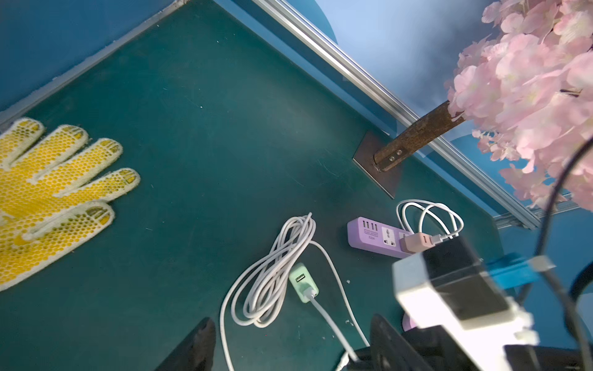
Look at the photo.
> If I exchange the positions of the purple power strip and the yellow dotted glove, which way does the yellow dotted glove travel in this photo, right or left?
Right.
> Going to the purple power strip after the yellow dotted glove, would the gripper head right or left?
Right.
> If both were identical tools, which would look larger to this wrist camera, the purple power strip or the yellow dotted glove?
The yellow dotted glove.
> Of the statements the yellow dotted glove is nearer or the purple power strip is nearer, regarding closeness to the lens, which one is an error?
The purple power strip is nearer.
